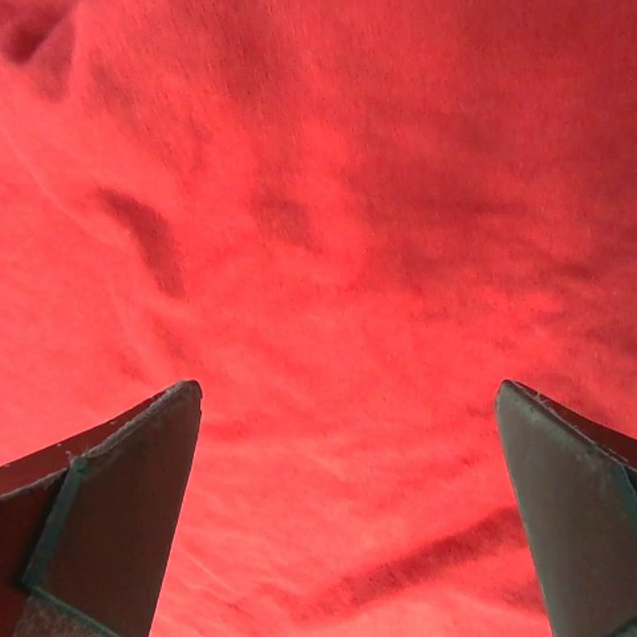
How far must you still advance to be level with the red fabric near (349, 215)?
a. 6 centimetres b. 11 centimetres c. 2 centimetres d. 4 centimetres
a. 6 centimetres
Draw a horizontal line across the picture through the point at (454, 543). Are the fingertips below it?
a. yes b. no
b. no
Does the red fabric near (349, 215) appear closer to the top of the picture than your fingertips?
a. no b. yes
b. yes
